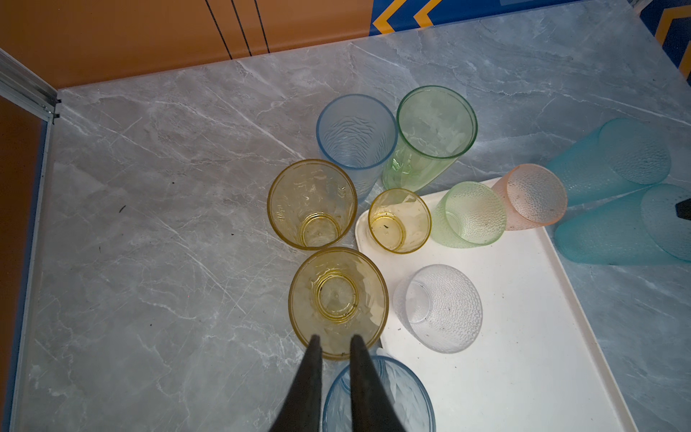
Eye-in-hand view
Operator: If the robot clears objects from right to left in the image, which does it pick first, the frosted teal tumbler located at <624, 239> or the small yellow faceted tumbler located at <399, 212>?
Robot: the frosted teal tumbler
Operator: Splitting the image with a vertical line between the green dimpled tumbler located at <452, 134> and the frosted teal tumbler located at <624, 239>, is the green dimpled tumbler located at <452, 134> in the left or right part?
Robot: left
